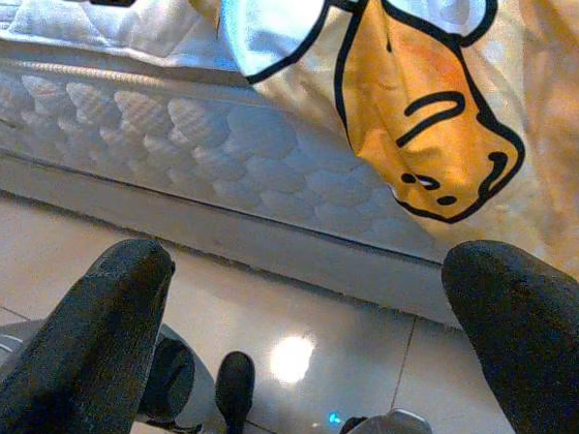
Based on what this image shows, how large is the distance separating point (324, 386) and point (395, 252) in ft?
0.995

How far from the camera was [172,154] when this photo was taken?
19.54 inches

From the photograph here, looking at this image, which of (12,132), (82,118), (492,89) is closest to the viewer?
(492,89)

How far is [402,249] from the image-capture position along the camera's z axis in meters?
0.488

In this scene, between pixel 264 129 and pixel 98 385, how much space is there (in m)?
0.339

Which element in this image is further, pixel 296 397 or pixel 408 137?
pixel 296 397

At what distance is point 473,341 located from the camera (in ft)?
0.311

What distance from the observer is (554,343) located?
0.226 ft

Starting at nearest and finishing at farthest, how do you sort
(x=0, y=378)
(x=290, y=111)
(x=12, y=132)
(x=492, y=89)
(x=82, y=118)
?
1. (x=0, y=378)
2. (x=492, y=89)
3. (x=290, y=111)
4. (x=82, y=118)
5. (x=12, y=132)

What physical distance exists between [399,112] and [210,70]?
16.8 cm

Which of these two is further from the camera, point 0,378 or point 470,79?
point 470,79

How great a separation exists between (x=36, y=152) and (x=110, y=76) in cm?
35.4

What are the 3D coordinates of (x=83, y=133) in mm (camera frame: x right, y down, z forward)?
(-266, -107, 542)

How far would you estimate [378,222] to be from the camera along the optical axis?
0.453 meters

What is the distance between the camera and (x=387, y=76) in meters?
0.254

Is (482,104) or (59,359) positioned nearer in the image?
(59,359)

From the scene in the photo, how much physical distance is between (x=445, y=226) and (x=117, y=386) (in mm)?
279

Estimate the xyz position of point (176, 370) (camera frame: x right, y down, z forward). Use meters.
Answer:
(-0.102, 0.138, 0.378)

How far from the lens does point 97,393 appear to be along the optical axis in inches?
2.55

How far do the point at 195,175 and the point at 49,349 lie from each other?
0.476 meters

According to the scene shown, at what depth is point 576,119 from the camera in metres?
0.227

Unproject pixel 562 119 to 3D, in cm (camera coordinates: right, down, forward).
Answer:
(14.4, -5.2, 22.8)

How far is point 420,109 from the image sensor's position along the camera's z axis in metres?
0.254
